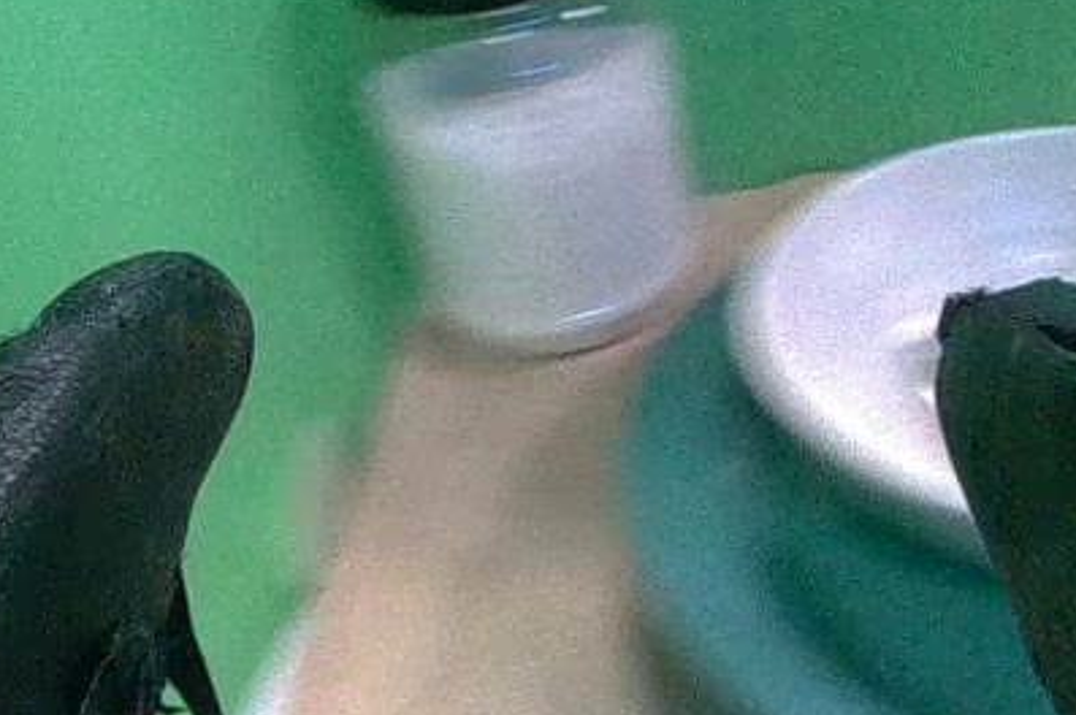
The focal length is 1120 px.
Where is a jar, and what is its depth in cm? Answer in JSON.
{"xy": [524, 115], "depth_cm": 36.6}
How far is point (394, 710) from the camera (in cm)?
28.2
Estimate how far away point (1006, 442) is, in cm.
8.8
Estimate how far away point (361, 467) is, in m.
0.371
